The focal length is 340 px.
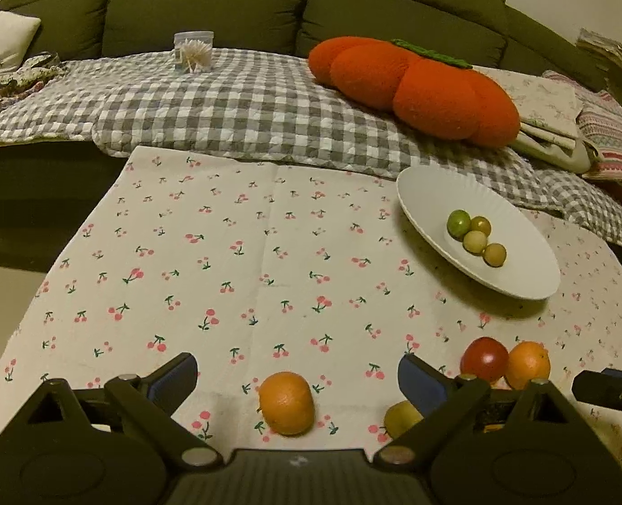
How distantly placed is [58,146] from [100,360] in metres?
0.369

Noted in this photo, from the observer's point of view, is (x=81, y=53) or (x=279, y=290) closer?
(x=279, y=290)

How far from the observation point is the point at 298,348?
8.89 inches

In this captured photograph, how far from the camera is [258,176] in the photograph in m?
0.383

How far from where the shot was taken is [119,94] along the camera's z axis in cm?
38.5

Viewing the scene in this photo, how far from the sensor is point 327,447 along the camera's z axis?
176mm

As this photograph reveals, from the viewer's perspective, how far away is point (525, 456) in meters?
0.049

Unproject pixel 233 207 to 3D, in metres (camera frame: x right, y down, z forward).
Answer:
(-0.077, -0.046, 0.331)

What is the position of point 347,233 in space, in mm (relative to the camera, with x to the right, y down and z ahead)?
(35, -19, 329)

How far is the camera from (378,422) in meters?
0.193

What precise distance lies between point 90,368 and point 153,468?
178 millimetres

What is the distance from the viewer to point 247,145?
393 mm

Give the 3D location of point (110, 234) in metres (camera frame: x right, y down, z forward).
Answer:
(-0.185, -0.020, 0.273)

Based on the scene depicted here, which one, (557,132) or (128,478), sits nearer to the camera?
(128,478)

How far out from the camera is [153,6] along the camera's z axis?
67.3 cm

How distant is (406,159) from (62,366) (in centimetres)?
43.6

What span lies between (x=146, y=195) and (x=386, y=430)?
1.039 ft

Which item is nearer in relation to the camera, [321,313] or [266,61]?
[321,313]

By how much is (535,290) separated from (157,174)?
424 mm

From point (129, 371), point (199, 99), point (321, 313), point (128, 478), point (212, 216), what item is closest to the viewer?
point (128, 478)

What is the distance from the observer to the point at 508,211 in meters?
0.381

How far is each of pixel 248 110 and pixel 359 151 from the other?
15.1 centimetres

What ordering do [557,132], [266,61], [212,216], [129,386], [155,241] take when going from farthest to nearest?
1. [266,61]
2. [557,132]
3. [212,216]
4. [155,241]
5. [129,386]
